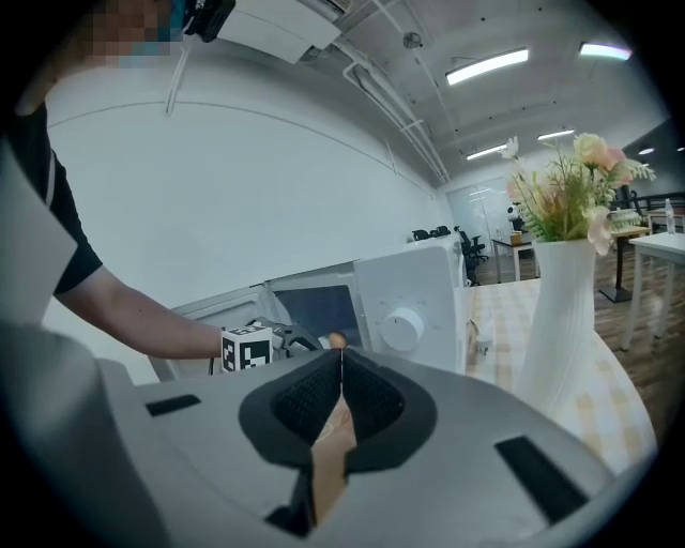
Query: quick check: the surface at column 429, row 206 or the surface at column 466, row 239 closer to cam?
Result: the surface at column 429, row 206
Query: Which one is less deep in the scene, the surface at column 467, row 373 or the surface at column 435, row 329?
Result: the surface at column 435, row 329
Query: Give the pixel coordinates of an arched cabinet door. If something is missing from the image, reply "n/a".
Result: n/a
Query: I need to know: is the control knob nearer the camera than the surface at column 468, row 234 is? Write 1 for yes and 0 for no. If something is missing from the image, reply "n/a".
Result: 1
